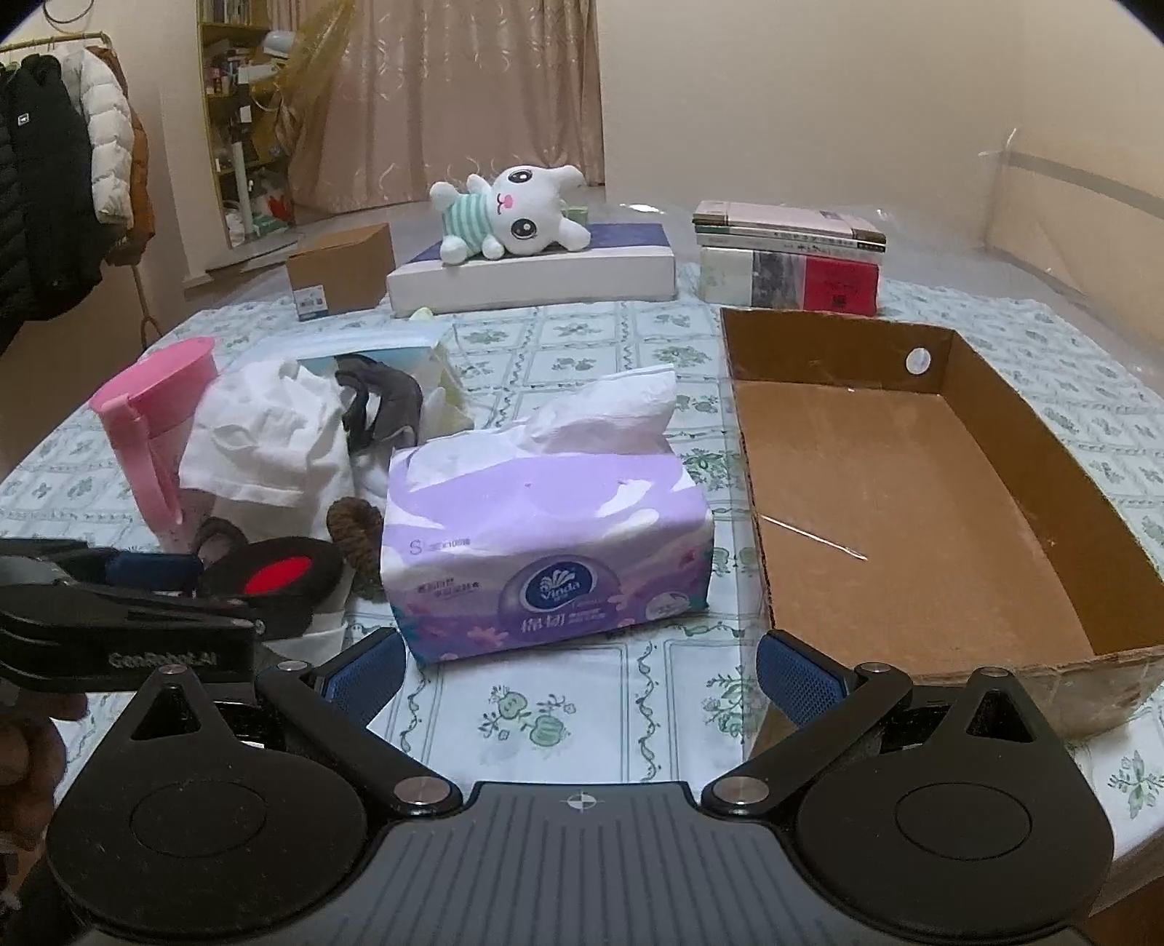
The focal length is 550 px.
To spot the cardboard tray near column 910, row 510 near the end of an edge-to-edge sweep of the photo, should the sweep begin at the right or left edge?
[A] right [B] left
B
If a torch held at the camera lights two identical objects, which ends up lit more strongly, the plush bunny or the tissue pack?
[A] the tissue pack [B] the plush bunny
A
